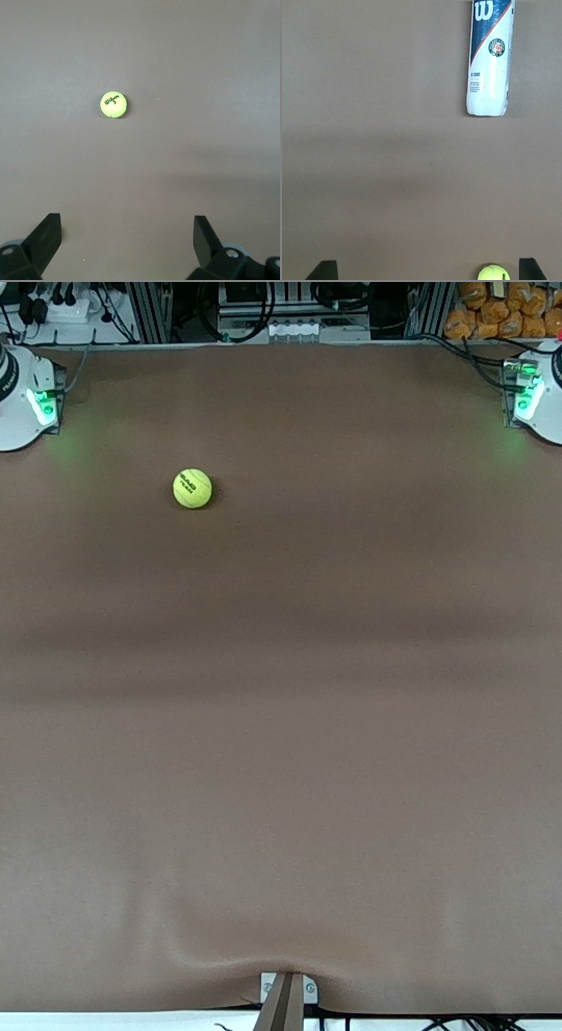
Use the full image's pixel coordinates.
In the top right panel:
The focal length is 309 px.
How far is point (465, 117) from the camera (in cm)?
60.9
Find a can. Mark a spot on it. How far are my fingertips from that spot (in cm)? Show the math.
Where the fingertips would meet: pixel (429, 263), depth ≈ 16.4 cm
Can: pixel (490, 59), depth ≈ 51.6 cm
Ahead = object depth - fingertip depth = 51.6 - 16.4 = 35.2 cm
Right of the fingertips ≈ 7.9 cm
Down from the fingertips ≈ -21.5 cm
Total distance = sqrt(ahead^2 + right^2 + down^2) = sqrt(35.2^2 + 7.9^2 + (-21.5)^2) = 42.0 cm
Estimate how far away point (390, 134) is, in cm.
61.7
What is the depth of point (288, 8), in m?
0.58
